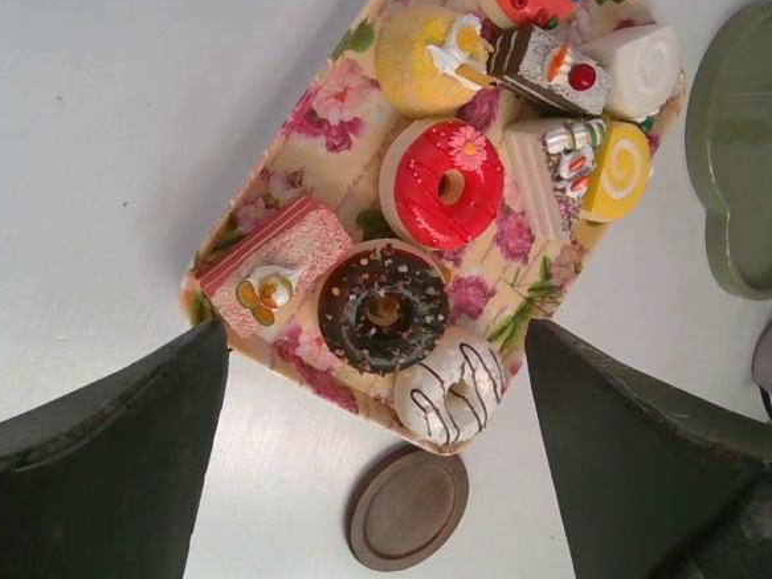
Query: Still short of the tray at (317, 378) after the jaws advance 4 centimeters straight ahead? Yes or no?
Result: yes
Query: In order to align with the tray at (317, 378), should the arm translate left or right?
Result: left
